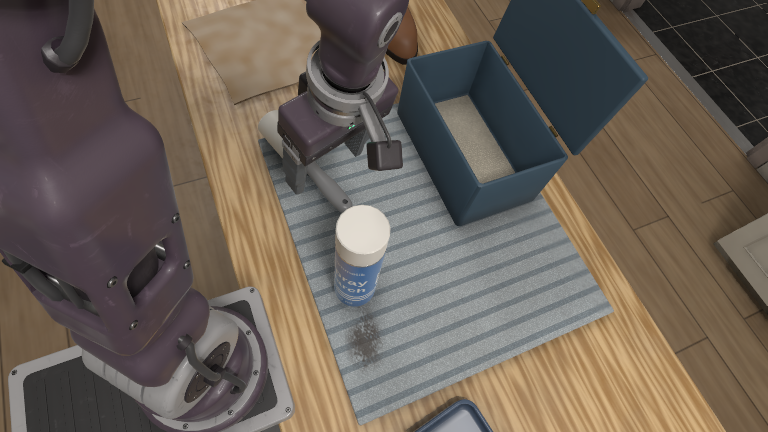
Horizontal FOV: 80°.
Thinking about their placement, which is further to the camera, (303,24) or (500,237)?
(303,24)

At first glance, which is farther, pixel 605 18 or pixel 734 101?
pixel 605 18

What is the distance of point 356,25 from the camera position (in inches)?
11.88

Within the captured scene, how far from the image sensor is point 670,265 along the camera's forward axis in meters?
1.727

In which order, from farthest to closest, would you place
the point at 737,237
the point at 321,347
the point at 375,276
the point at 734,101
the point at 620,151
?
the point at 734,101 > the point at 620,151 > the point at 737,237 > the point at 321,347 > the point at 375,276

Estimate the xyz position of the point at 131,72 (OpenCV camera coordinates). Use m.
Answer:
(-1.038, -0.590, 1.875)

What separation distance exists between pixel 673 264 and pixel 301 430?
1649mm

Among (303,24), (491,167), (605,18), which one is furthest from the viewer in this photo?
(605,18)

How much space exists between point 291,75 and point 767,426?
1832 mm

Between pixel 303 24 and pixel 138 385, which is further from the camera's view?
pixel 303 24

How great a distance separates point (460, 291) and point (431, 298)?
0.160ft

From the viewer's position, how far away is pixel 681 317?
1635mm

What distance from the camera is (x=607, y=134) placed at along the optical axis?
1.988 m

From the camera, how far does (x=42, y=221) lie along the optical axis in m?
0.164

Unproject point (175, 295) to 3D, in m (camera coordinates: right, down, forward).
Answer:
(-0.124, 0.047, 0.271)

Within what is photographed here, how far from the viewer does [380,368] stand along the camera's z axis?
0.653m

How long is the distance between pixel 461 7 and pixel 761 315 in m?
1.820

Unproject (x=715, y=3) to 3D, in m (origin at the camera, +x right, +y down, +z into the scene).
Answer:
(1.812, -1.162, 2.492)

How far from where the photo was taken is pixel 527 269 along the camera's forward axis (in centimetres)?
74.7

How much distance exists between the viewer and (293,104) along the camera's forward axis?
412 millimetres

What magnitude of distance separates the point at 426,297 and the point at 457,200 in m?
0.161

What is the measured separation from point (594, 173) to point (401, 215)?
1.410 meters

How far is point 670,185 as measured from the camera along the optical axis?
6.227ft
